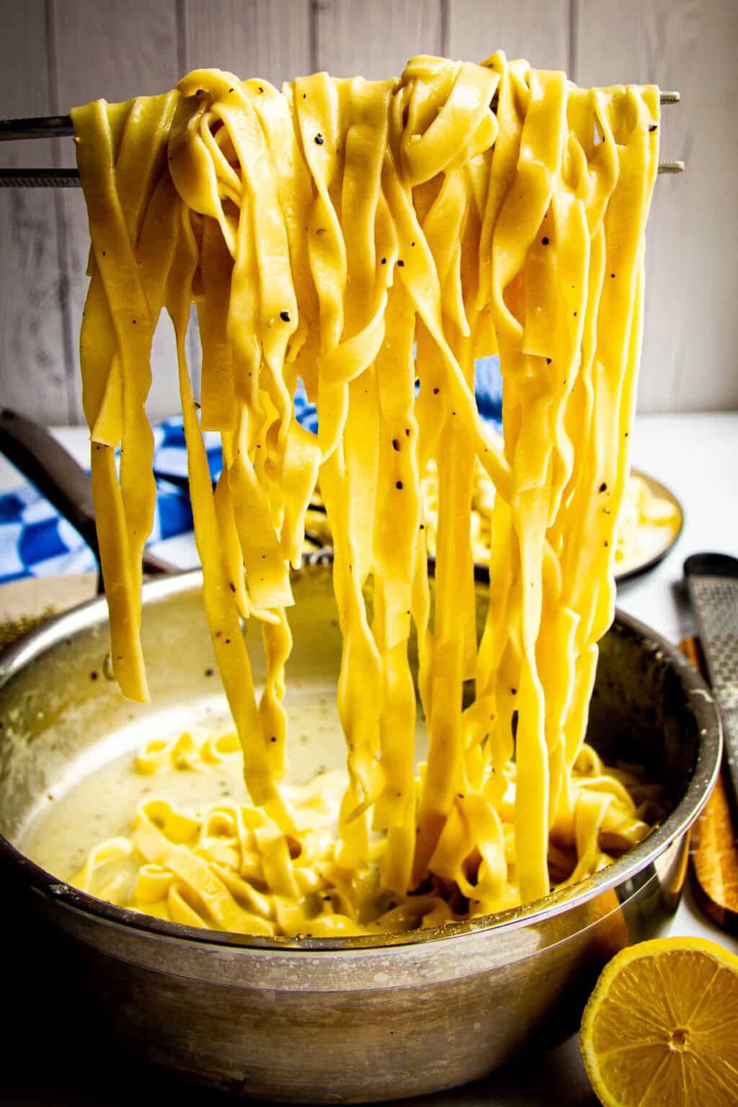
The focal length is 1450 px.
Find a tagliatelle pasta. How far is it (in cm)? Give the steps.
Position in the image: (390, 385)
Endpoints: (351, 80), (417, 923)
Apparent size = sqrt((417 - 351)^2 + (923 - 80)^2) = 846 px
Physical size ≈ 27.0 cm
Distance from the camera = focal length * physical size / apparent size = 1450 * 27.0 / 846 = 46.3 cm
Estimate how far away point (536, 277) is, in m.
0.456
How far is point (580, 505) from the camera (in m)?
0.487
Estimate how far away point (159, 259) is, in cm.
44.3
